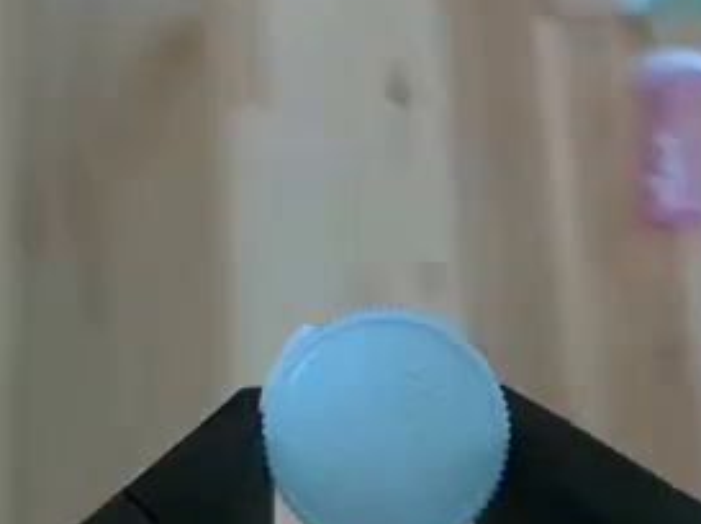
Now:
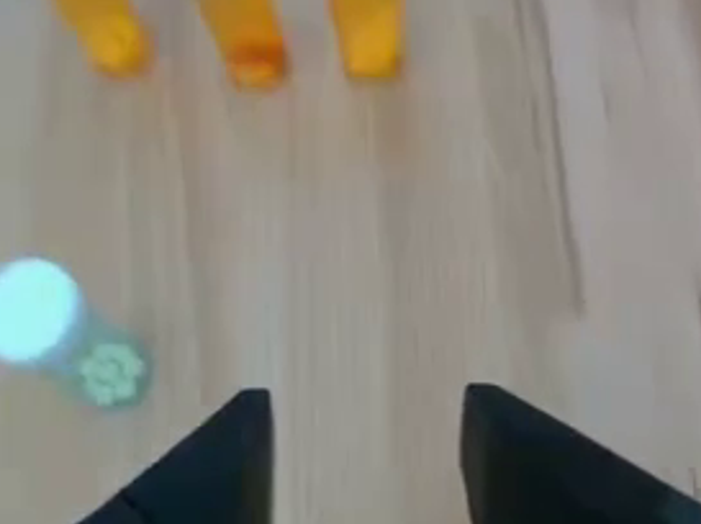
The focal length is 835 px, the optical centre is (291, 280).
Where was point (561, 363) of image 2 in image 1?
[234, 161]
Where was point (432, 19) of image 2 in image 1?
out of view
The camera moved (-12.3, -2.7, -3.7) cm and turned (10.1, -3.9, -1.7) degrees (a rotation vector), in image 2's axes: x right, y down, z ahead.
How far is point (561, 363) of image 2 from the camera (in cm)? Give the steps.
In image 1: (234, 161)
Lens distortion: small
Corrected for the turn = (234, 161) rotated by (-10.1, 3.9, 1.7) degrees = (293, 308)
Disparity in x = 293 - 561 = -268 px
Pixels from centre = 293 - 291 = 2 px
Depth = (focal length * move right - pixels from centre * move ahead) / disparity = (835 * (-12.3) - 2 * (-3.7)) / (-268) = (-10270.5 - (-7.4)) / (-268) = -10263.1 / (-268) = 38.3 cm
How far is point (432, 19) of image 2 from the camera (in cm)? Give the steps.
In image 1: out of view, so can't triangulate
Depth: about 28.4 cm
